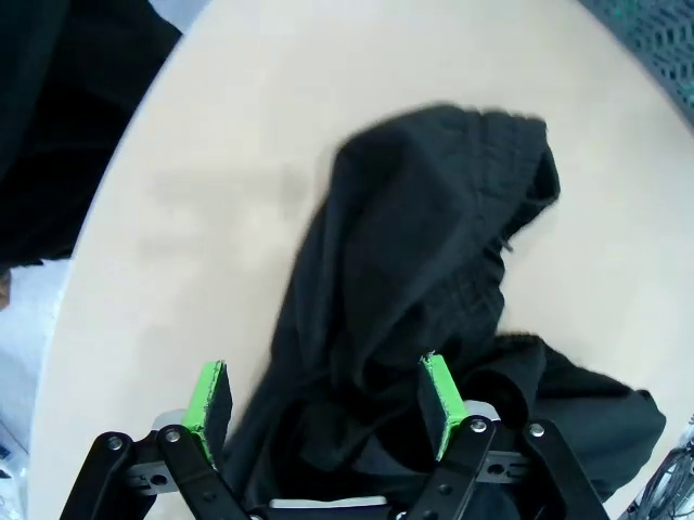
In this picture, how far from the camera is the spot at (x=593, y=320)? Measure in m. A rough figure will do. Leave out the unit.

0.24

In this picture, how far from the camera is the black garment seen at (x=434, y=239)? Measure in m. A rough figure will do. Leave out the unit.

0.13

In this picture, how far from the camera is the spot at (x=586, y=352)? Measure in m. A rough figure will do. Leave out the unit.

0.25

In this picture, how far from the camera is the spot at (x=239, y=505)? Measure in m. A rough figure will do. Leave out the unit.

0.07

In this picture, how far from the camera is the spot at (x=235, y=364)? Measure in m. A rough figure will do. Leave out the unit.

0.22

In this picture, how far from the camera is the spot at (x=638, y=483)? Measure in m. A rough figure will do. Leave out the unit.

0.30

